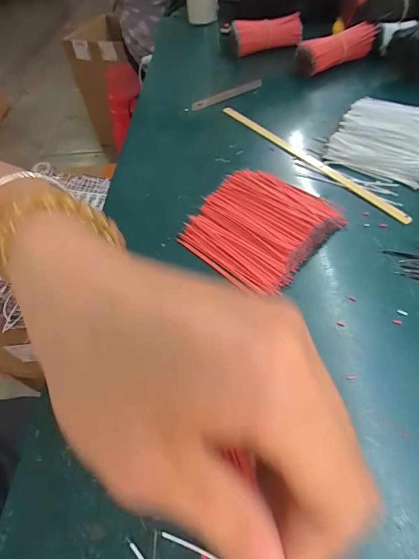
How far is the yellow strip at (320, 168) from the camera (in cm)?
31.1
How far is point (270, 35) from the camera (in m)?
0.444
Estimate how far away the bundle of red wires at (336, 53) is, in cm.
40.9
